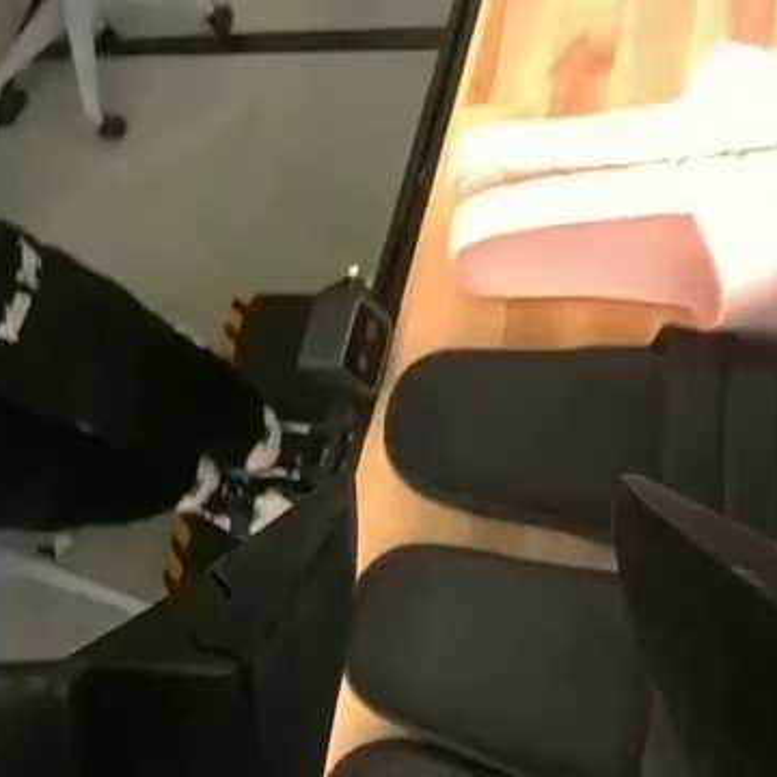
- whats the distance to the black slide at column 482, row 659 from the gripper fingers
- I'd put it at 8.7 inches.
